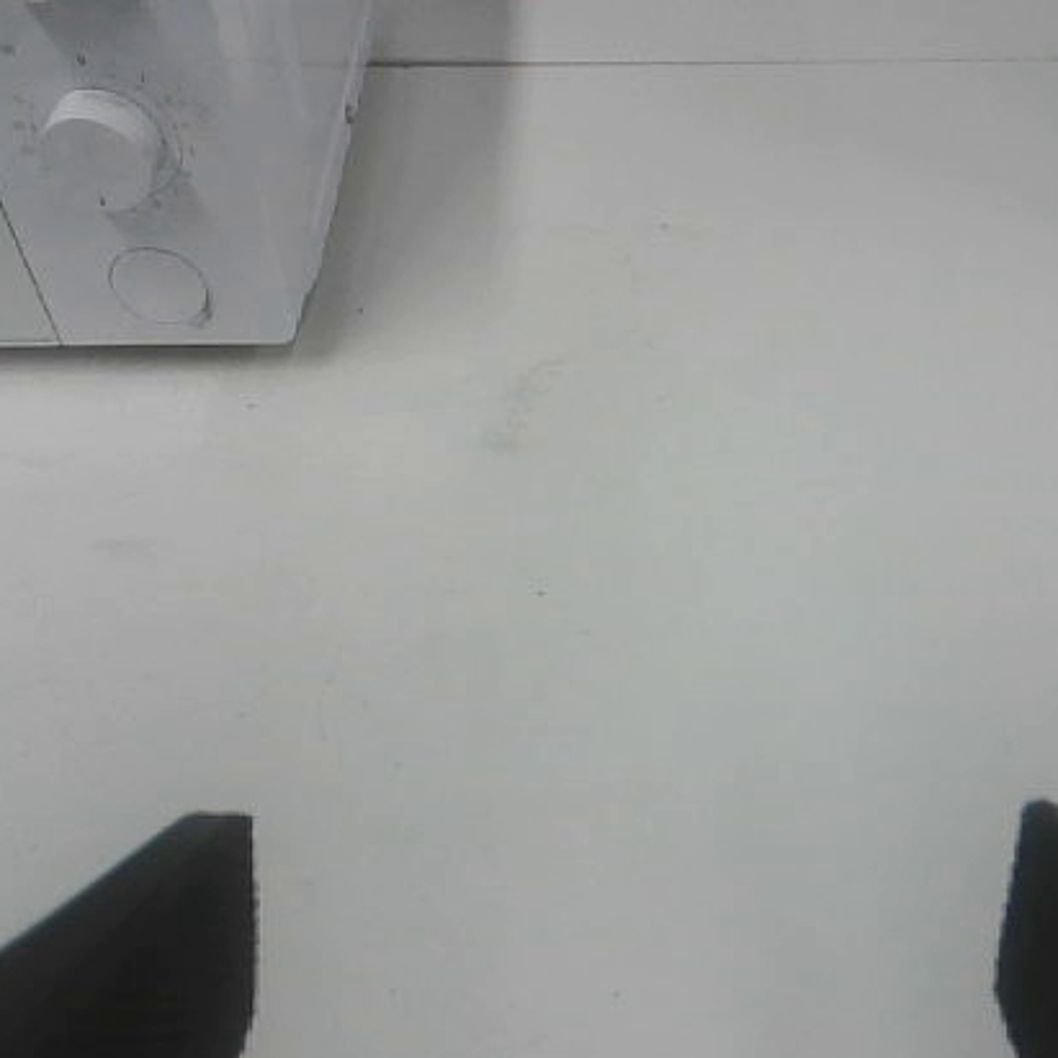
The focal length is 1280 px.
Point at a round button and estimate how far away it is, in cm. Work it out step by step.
Location: (158, 284)
Edges: (111, 285), (204, 285)
Size in pixels = 204 - 111 = 93 px
Real size ~ 3.5 cm
Distance from the camera = focal length * real size / size in pixels = 1280 * 3.5 / 93 = 48.2 cm
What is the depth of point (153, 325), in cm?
50.9
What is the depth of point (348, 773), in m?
0.409
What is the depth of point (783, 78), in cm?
68.6
